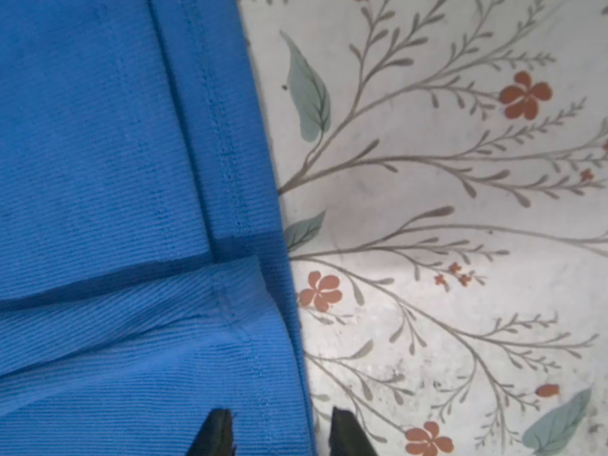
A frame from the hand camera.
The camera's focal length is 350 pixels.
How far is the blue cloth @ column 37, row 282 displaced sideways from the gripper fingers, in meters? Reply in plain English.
With respect to the gripper tips, the lateral displacement of the blue cloth @ column 37, row 282 is 0.090 meters left.
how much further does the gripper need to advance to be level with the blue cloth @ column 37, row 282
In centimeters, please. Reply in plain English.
Along the gripper's pointing direction, the blue cloth @ column 37, row 282 lies ahead of the fingertips by 4.9 centimeters.
